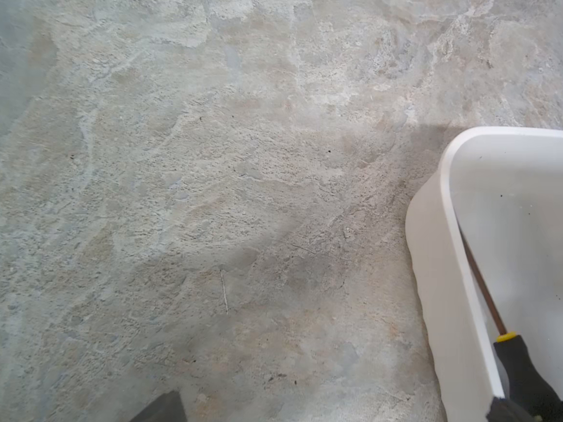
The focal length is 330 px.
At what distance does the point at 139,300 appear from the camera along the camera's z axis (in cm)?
18.5

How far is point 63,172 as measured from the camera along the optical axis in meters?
0.202

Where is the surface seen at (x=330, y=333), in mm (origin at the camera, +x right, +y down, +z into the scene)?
(30, 67, 190)

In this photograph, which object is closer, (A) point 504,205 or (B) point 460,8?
(A) point 504,205

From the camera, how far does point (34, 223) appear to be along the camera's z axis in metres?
0.192

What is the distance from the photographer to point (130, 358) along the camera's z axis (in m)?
0.176

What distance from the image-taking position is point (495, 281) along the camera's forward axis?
21.5 cm

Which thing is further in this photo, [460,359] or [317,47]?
[317,47]

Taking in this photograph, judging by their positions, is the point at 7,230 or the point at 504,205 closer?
the point at 7,230

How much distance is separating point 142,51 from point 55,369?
0.177m

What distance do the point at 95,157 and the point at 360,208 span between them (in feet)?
0.520

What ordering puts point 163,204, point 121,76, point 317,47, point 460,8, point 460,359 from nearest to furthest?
point 460,359 < point 163,204 < point 121,76 < point 317,47 < point 460,8

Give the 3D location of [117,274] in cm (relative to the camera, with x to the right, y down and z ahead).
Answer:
(-8.1, 3.1, 18.8)

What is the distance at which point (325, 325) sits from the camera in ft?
0.626

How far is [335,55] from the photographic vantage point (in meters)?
0.259

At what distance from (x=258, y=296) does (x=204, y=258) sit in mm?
36

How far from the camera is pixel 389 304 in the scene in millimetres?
199

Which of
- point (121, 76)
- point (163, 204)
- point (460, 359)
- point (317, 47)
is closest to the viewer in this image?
point (460, 359)

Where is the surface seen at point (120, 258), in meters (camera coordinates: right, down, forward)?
(-0.081, 0.023, 0.190)

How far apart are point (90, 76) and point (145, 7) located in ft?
0.206

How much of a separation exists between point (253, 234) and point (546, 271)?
0.227m

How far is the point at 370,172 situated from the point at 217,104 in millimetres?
113

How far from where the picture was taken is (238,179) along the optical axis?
0.214m
